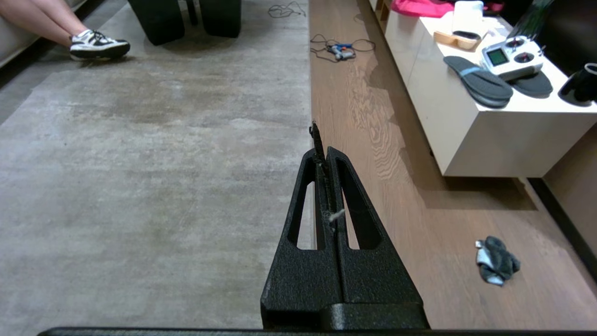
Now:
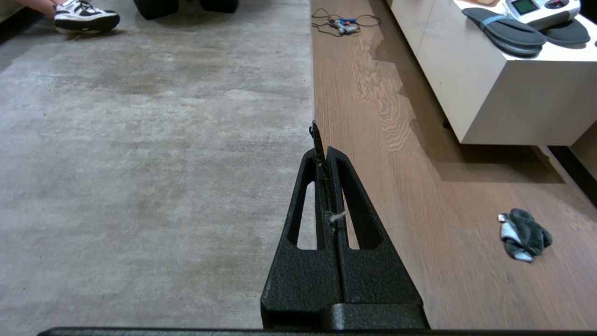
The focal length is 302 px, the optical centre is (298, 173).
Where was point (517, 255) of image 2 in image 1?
[489, 279]
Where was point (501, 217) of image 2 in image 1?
[477, 244]
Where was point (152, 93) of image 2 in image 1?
[162, 122]
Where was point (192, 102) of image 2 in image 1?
[200, 131]
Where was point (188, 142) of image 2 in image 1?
[197, 171]
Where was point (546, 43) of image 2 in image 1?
[515, 94]
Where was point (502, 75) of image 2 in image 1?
[475, 123]
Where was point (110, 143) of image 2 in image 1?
[126, 172]
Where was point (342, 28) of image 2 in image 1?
[339, 54]
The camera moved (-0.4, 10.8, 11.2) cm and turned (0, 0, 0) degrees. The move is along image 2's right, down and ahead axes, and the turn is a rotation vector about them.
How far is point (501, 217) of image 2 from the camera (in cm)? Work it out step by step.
In image 1: (477, 244)
Lens distortion: small
With the camera's turn undone = (477, 244) rotated by (0, 0, 0) degrees = (477, 244)
Disparity in y = 244 - 217 = 27 px
Pixels from centre = 244 - 173 = 71 px
Depth = (focal length * move down - pixels from centre * move ahead) / disparity = (302 * 10.8 - 71 * 11.2) / 27 = (3261.6 - 795.2) / 27 = 2466.4 / 27 = 91.3 cm
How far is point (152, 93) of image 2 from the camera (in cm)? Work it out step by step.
In image 1: (162, 122)
Lens distortion: small
With the camera's turn undone = (162, 122) rotated by (0, 0, 0) degrees = (162, 122)
Disparity in y = 122 - 93 = 29 px
Pixels from centre = 122 - 173 = -51 px
Depth = (focal length * move down - pixels from centre * move ahead) / disparity = (302 * 10.8 - (-51) * 11.2) / 29 = (3261.6 - (-571.2)) / 29 = 3832.8 / 29 = 132.2 cm
